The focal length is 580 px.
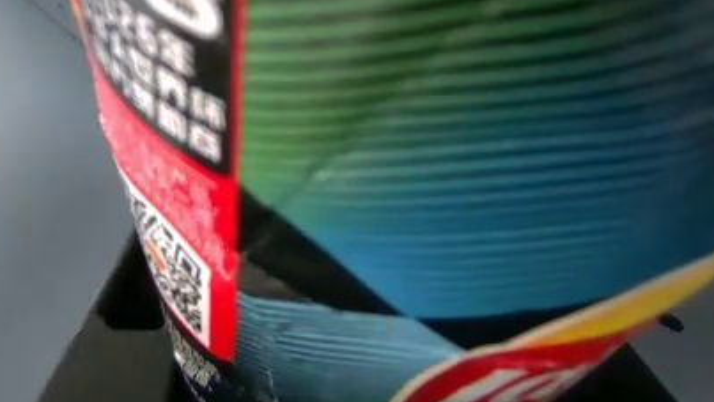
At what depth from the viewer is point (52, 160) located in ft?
0.876

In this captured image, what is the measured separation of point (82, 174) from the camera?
0.262 metres

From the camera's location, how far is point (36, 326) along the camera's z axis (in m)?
0.221

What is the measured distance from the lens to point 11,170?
26.3 centimetres

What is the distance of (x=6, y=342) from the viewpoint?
0.216m

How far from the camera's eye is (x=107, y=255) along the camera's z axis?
239 millimetres

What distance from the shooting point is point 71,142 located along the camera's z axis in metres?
0.273
